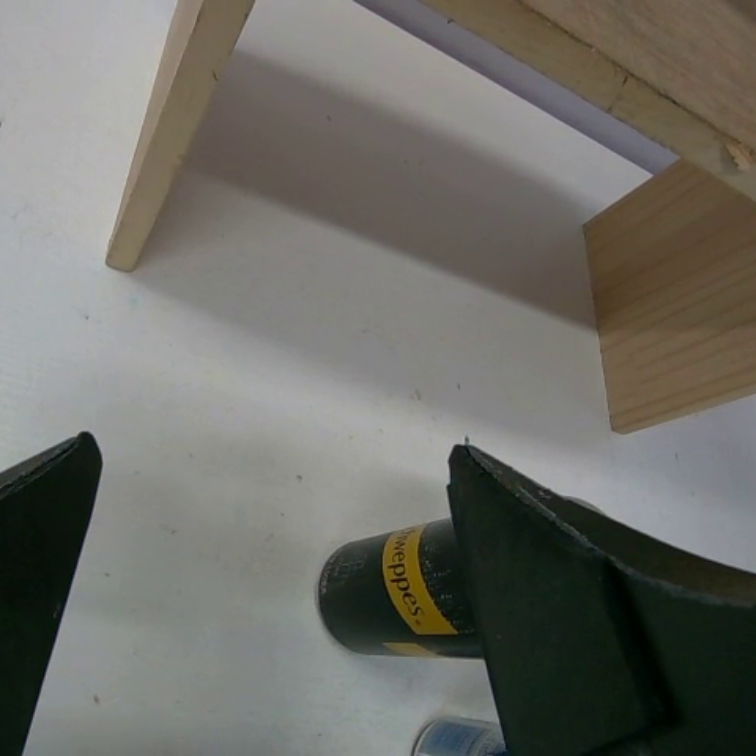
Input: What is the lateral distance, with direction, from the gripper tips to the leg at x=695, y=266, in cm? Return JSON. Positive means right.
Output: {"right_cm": 28.9}
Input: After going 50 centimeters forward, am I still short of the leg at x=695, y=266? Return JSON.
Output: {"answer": false}
